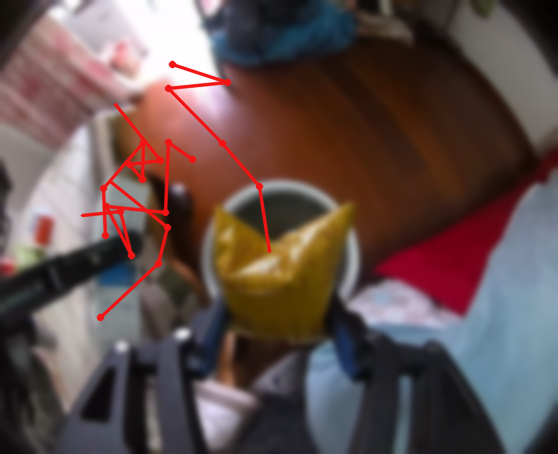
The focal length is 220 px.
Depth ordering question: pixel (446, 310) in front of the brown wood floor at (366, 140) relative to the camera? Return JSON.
{"value": true}
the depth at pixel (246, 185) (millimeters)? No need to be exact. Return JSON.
{"value_mm": 654}
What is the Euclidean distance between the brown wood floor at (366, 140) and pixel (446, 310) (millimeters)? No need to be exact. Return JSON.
{"value_mm": 609}
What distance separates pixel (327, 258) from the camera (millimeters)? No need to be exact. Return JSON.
{"value_mm": 88}
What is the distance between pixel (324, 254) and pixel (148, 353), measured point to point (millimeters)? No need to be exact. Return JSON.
{"value_mm": 87}
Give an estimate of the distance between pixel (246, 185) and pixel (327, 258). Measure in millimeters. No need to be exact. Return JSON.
{"value_mm": 603}
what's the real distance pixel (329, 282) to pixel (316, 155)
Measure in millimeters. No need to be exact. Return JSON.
{"value_mm": 621}
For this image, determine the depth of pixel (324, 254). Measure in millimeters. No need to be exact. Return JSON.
{"value_mm": 87}
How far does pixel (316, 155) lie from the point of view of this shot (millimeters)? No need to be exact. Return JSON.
{"value_mm": 638}
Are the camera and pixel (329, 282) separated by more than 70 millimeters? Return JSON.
{"value": true}
